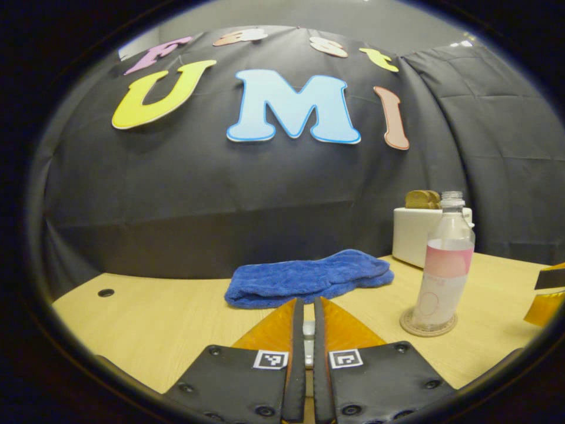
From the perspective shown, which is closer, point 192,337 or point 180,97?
point 192,337

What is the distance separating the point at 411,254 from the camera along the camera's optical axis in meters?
0.407

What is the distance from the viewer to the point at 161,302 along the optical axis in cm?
29.6

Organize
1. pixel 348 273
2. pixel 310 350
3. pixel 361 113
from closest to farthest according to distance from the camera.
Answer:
pixel 310 350 < pixel 348 273 < pixel 361 113

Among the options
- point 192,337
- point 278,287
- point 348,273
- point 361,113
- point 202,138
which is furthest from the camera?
point 361,113

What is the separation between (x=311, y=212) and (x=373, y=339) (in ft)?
1.440

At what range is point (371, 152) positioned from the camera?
51.7cm

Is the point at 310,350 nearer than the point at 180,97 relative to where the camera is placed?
Yes

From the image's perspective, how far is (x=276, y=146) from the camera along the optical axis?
0.467 meters

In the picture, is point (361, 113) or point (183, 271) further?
point (361, 113)

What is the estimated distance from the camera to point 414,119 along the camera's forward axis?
53.9 cm

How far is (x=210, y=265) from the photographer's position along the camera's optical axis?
460 mm

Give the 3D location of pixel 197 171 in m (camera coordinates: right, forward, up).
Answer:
(-0.218, 0.434, 0.115)

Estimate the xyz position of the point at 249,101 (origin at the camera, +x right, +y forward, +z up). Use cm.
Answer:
(-10.4, 44.6, 35.5)

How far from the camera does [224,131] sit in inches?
17.36

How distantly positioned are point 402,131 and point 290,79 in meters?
0.456

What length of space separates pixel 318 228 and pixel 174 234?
0.391m

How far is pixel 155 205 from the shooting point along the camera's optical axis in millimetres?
413

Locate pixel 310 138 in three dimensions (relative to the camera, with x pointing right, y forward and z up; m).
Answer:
(0.072, 0.480, 0.233)

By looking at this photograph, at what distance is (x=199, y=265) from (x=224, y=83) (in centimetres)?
60.4

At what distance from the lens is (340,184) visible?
19.91 inches

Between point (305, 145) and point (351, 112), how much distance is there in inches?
8.74

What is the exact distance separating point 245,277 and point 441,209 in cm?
51.6
